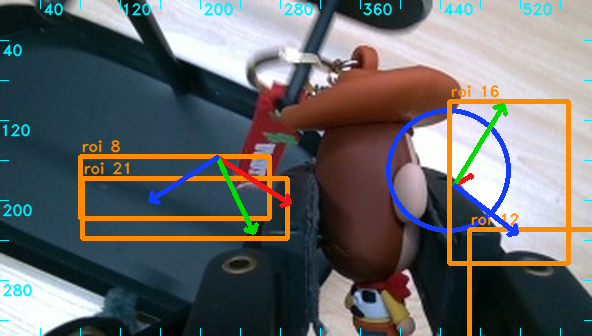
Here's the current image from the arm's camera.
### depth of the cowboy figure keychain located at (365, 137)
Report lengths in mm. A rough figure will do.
Approx. 94 millimeters.

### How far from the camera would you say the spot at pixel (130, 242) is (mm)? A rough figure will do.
Approx. 284 millimeters.

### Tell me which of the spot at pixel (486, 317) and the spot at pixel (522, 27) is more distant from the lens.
The spot at pixel (522, 27).

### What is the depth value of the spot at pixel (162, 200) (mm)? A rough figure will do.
Approx. 290 millimeters.

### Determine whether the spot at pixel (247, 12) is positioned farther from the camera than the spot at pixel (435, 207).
Yes.

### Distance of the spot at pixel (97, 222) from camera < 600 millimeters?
Yes.

